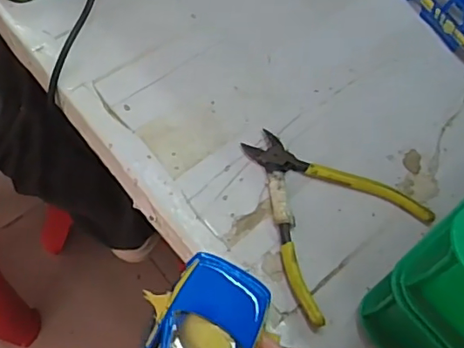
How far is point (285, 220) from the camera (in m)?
0.404
